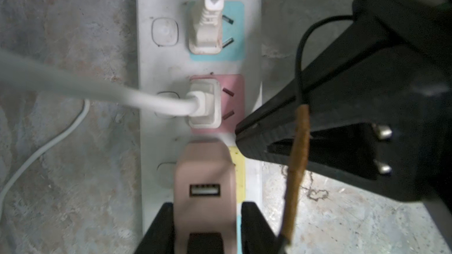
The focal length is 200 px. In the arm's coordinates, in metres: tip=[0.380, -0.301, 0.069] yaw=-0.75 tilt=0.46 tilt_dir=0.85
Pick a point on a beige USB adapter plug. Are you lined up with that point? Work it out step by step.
Beige USB adapter plug: at (205, 165)
Spot straight below the gripper: (210, 210)
Error right in the picture ≈ -0.002 m
Error up in the picture ≈ 0.026 m
Picture right, in the arm's axes = (cos(yaw), sin(yaw)) = (cos(-0.75), sin(-0.75)) = (0.732, -0.682)
Picture up, in the arm's axes = (-sin(yaw), cos(yaw)) = (0.682, 0.732)
Move = error right × picture right + error up × picture up = -0.002 × (0.732, -0.682) + 0.026 × (0.682, 0.732) = (0.016, 0.020) m
New position = tip + move = (0.380, -0.301) + (0.016, 0.020) = (0.396, -0.281) m
Length of the move = √(0.016² + 0.020²) = 0.026 m
Lined up (within 0.02 m)? 0.026 ≥ 0.02, so no
